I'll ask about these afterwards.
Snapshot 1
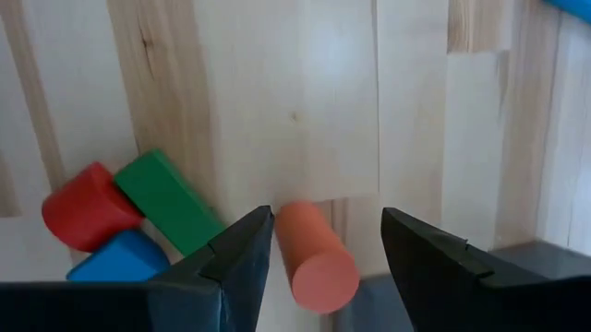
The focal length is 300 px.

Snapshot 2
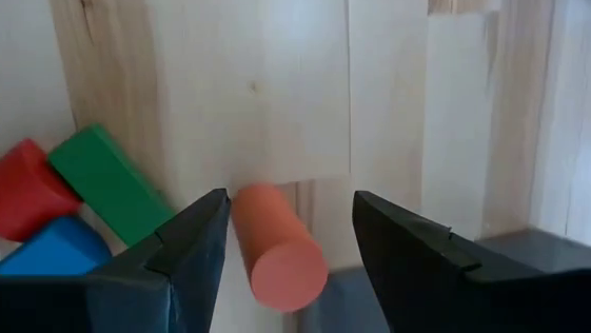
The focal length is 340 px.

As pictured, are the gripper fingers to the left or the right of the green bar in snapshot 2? right
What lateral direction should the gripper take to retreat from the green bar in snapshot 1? right
